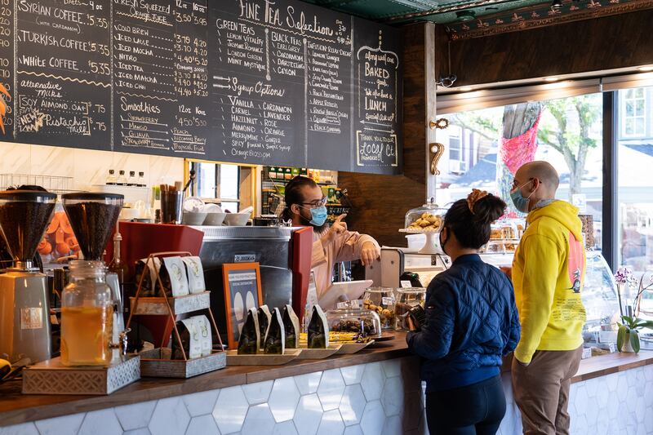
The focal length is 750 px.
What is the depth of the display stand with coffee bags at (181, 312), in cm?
218.0
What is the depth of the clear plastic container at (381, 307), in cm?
339.5
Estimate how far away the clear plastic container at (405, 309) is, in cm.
338.3
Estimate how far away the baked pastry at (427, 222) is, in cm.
477.7
